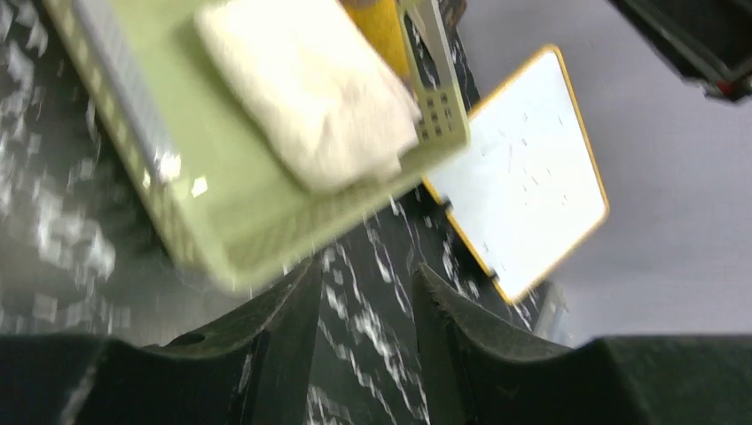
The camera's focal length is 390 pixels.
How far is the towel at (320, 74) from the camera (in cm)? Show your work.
True span ≈ 10.6 cm
Edges: (256, 121), (367, 42)
Apparent span = sqrt((367 - 256)^2 + (121 - 42)^2) = 136 px
Depth = focal length * true span / apparent span = 390 * 10.6 / 136 = 30.4 cm
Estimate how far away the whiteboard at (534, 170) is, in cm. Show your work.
True span ≈ 20.9 cm
Edges: (460, 236), (584, 127)
Apparent span = sqrt((584 - 460)^2 + (236 - 127)^2) = 165 px
Depth = focal length * true span / apparent span = 390 * 20.9 / 165 = 49.4 cm
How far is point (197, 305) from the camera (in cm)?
25.3
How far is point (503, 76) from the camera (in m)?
0.607
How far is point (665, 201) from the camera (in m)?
0.587
